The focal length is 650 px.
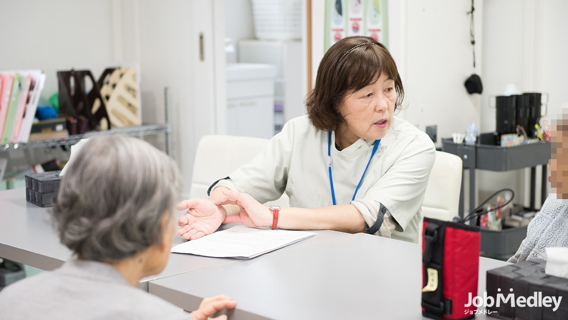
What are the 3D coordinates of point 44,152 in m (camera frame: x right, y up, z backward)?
(-1.49, 0.04, -4.04)

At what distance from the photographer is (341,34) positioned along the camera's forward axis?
349cm

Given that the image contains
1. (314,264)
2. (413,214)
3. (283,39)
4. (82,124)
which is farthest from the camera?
(283,39)

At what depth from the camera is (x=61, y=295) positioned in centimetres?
88

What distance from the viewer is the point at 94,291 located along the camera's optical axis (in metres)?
0.89

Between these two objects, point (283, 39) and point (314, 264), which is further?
point (283, 39)

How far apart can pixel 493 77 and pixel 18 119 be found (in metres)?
2.58

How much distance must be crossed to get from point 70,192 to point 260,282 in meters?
0.51

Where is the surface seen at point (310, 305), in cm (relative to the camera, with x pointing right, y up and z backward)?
(5, -26, -116)

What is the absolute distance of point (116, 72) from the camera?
3.93 meters

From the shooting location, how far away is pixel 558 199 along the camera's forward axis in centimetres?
127

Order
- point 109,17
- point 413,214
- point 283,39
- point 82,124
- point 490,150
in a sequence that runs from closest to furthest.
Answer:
point 413,214 → point 490,150 → point 82,124 → point 109,17 → point 283,39

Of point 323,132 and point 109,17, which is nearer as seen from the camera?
point 323,132

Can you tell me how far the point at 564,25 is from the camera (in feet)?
11.1

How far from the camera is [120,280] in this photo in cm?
92

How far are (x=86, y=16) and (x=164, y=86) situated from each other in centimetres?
66

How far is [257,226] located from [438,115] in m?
1.99

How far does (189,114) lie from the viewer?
4242 mm

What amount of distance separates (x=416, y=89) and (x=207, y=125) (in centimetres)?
145

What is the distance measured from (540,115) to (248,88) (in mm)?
2263

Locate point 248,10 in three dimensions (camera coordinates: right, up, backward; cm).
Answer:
(-31, 128, -558)

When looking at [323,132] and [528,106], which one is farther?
[528,106]

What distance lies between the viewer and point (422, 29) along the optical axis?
329 cm
